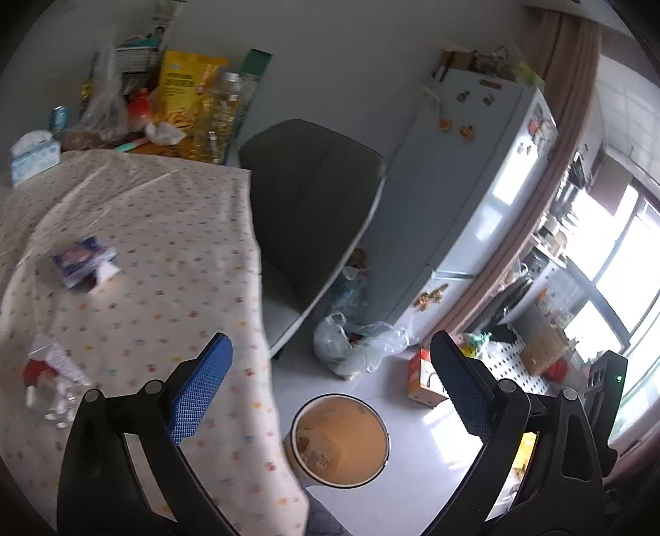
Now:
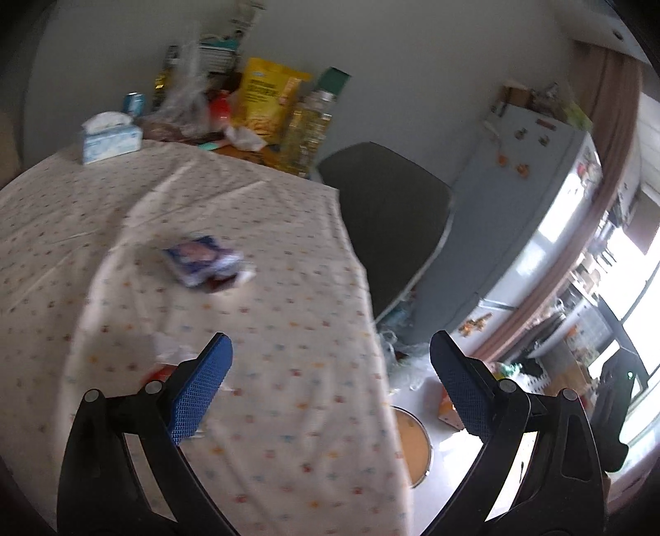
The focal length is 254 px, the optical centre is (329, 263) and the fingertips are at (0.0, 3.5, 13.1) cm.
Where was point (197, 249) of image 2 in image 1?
[76, 252]
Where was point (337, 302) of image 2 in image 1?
[212, 290]
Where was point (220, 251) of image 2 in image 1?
[95, 251]
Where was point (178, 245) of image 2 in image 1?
[65, 251]
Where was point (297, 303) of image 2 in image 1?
[167, 294]
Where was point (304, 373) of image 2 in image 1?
[159, 369]
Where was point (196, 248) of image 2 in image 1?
[77, 251]
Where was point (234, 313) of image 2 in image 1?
[104, 310]
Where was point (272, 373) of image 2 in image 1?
[128, 369]
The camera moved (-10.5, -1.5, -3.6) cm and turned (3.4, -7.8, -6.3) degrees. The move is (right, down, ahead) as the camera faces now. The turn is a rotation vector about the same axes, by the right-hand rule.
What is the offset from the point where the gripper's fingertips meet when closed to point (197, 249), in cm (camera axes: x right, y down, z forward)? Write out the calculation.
Match in image 1: (76, 252)
Lens distortion: too large to triangulate
Estimated depth ≈ 24.2 cm
Right of the camera ≈ -14.0 cm
Down from the camera ≈ -1.5 cm
From the fingertips = (right, down, depth) - fingertips = (-14.0, -1.5, 24.2) - (0.0, 3.5, 13.1) = (-14.0, -5.0, 11.1) cm
Is that point where the fingertips would close? no
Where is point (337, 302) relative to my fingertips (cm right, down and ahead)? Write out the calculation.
Match in image 1: (212, 290)
Lens distortion: too large to triangulate
Estimated depth ≈ 30.8 cm
Right of the camera = (x - centre x) · depth / focal length = (337 - 329) · 30.8 / 254 = 1.0 cm
Down from the camera = (y - centre y) · depth / focal length = (302 - 263) · 30.8 / 254 = 4.7 cm
From the fingertips = (right, down, depth) - fingertips = (1.0, 4.7, 30.8) - (0.0, 3.5, 13.1) = (1.0, 1.2, 17.7) cm
Is that point where the fingertips would close? no
